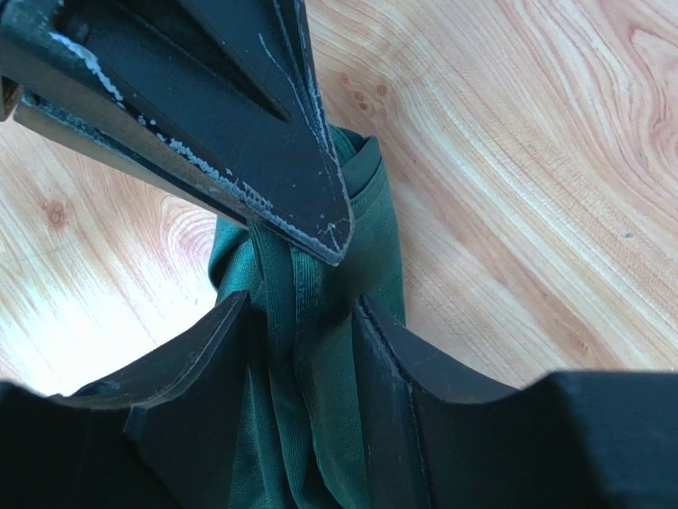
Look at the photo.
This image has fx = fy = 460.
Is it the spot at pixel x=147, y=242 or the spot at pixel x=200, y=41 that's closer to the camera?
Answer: spot at pixel x=200, y=41
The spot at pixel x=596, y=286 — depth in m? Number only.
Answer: 0.200
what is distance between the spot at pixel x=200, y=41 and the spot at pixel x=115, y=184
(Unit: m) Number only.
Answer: 0.162
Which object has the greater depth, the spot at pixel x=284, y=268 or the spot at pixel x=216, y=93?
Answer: spot at pixel x=284, y=268
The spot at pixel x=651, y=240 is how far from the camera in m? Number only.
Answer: 0.200
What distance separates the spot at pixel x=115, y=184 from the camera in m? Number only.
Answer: 0.224
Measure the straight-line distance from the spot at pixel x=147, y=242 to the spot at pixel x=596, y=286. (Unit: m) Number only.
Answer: 0.205
